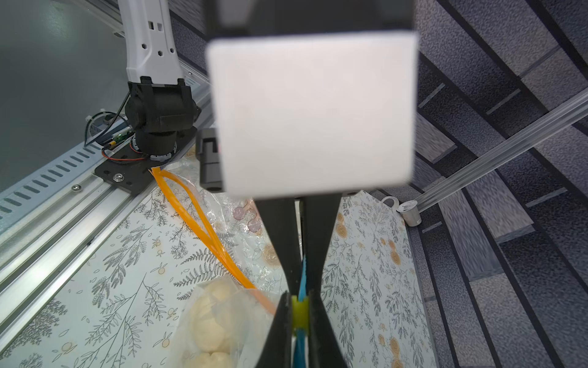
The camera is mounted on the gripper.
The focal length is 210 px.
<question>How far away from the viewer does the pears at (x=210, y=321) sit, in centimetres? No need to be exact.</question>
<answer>It's about 28 cm away.</answer>
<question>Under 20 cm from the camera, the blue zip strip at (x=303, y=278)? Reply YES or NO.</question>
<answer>YES</answer>
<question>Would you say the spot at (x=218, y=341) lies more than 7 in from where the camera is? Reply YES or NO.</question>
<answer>YES</answer>
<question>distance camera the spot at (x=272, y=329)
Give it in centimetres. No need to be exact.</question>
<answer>Depth: 7 cm.</answer>
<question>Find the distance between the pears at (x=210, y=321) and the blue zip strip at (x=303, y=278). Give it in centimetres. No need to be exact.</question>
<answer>It's about 25 cm.</answer>
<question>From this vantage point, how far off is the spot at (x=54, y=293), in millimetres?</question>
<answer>244 mm.</answer>
